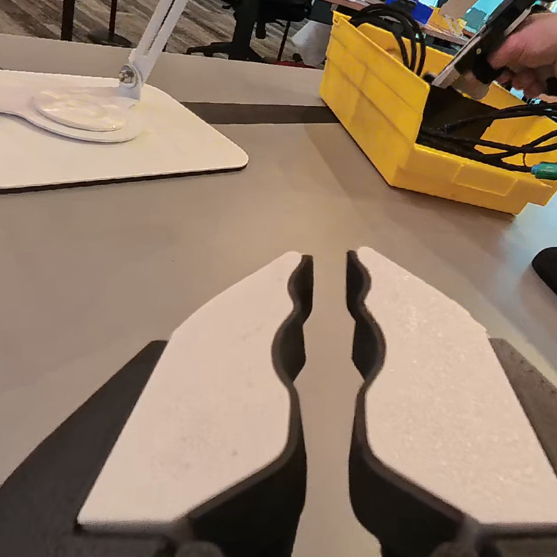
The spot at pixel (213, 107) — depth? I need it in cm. About 51.9 cm.
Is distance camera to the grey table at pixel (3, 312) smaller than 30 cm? yes
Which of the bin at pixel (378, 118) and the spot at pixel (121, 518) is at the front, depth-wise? It looks like the spot at pixel (121, 518) is nearer.
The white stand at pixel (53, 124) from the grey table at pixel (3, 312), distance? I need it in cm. Somewhere around 18.2 cm.
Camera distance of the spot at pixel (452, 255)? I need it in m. About 0.414 m from the camera.
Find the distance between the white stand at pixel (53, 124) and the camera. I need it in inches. Approximately 14.1 in.
